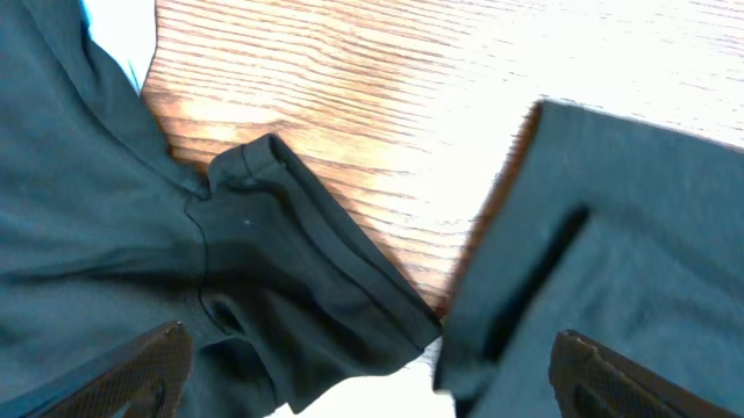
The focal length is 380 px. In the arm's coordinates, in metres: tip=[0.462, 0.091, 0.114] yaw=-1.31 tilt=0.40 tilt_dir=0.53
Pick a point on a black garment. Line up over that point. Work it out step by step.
Black garment: pixel (143, 245)
Where the gripper would land: (395, 255)
Error right in the picture ≈ -0.141 m
Error up in the picture ≈ 0.004 m
Picture right, in the arm's axes = (cos(yaw), sin(yaw)) = (cos(-1.31), sin(-1.31)) = (0.258, -0.966)
Picture up, in the arm's axes = (-sin(yaw), cos(yaw)) = (0.966, 0.258)
Move = error right × picture right + error up × picture up = -0.141 × (0.258, -0.966) + 0.004 × (0.966, 0.258) = (-0.033, 0.137) m
Goal = tip + move = (0.462, 0.091) + (-0.033, 0.137) = (0.429, 0.228) m
Length of the move = √((-0.033)² + 0.137²) = 0.141 m
Lined up before the move (within 0.02 m)? 0.141 ≥ 0.02, so no
